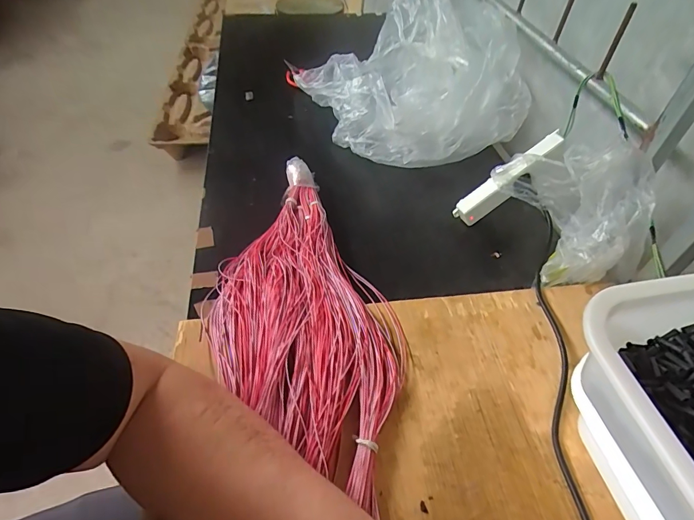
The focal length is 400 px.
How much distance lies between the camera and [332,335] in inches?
17.74

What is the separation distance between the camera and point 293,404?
15.97 inches

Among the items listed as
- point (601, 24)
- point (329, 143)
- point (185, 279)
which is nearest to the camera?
point (601, 24)

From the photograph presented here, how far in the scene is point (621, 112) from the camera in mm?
528

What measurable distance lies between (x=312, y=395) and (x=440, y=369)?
147mm

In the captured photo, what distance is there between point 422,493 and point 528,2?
0.83 m

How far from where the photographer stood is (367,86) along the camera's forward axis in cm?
75.9

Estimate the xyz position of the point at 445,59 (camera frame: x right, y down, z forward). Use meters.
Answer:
(0.207, -0.419, 0.836)

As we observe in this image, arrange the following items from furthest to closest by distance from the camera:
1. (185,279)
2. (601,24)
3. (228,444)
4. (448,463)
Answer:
(185,279)
(601,24)
(448,463)
(228,444)

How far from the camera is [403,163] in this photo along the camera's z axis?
77.2cm

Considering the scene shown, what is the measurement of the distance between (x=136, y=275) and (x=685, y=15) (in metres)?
1.61

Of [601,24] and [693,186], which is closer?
[693,186]

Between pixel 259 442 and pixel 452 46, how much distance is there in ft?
2.76

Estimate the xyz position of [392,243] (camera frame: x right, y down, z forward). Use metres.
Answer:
(0.083, -0.031, 0.730)

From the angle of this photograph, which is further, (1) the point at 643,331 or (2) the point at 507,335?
(2) the point at 507,335

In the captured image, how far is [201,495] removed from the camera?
0.31 m

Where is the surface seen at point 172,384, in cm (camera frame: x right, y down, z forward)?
(-15.2, 10.8, 34.8)

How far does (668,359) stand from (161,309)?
145.3 cm

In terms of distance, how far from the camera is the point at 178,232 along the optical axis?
1447 millimetres

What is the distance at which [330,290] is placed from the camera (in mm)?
518

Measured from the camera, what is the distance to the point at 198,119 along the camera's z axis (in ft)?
6.00

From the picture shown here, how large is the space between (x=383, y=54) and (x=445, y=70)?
0.14 metres

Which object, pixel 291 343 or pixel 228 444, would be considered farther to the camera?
pixel 291 343
